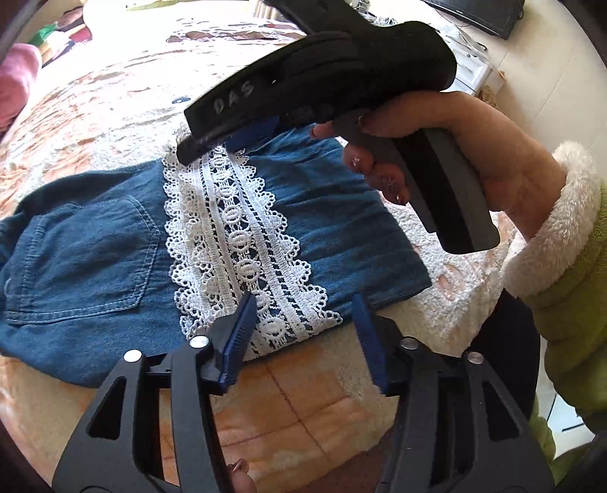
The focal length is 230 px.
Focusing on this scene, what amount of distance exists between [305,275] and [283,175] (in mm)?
94

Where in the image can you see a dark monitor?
(482, 14)

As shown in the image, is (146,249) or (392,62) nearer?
(392,62)

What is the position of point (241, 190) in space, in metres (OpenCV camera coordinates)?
(-0.050, -0.042, 0.183)

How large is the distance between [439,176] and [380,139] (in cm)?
3.9

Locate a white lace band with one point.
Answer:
[235,235]

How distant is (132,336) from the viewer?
0.353ft

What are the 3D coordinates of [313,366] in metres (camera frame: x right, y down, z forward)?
(0.008, 0.085, 0.145)

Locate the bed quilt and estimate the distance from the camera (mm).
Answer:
(303,409), 127 mm

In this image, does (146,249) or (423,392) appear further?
(146,249)

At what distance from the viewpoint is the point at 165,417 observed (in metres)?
0.10

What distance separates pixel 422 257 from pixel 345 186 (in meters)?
0.11

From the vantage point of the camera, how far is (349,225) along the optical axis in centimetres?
19.3

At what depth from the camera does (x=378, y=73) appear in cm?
7.2

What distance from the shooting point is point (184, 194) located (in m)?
0.17

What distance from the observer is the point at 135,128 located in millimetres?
239

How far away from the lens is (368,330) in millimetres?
95

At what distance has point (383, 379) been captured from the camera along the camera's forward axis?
6.5 centimetres

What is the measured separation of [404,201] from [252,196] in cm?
11.4

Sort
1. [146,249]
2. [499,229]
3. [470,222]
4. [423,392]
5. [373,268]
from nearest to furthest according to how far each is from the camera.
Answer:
1. [423,392]
2. [470,222]
3. [146,249]
4. [373,268]
5. [499,229]
